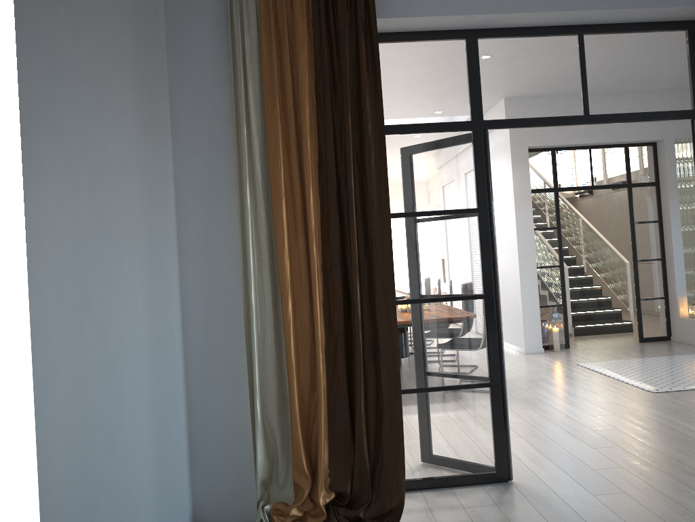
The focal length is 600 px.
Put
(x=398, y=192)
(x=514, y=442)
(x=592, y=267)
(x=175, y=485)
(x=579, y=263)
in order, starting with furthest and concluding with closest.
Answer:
(x=579, y=263) → (x=592, y=267) → (x=514, y=442) → (x=398, y=192) → (x=175, y=485)

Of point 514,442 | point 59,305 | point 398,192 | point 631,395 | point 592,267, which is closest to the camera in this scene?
point 59,305

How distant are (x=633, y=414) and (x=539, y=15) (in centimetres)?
318

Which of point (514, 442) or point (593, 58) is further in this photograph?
point (514, 442)

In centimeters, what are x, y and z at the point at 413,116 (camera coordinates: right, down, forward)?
(39, -77, 359)

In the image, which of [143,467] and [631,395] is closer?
[143,467]

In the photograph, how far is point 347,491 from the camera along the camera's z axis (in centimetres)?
311

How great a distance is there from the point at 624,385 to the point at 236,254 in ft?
14.1

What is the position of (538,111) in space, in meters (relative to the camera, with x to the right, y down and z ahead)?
(1.16, -0.81, 3.64)

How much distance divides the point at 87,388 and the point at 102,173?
0.74 meters

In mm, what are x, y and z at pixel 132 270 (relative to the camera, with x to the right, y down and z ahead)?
(-855, 99, 2395)

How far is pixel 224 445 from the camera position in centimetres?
324

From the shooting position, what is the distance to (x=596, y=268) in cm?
1022

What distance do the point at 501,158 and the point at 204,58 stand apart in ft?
18.9

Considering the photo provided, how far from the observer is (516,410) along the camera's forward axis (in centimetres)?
513

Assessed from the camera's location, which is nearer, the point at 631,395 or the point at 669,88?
the point at 669,88

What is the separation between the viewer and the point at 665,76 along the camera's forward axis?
3698mm

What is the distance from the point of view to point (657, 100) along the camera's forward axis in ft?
12.1

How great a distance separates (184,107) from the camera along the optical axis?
3.28m

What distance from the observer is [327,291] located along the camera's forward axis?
3221 millimetres

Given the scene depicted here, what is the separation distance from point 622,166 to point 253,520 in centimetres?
700

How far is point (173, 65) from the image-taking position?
10.8ft

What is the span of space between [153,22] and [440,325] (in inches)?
89.2
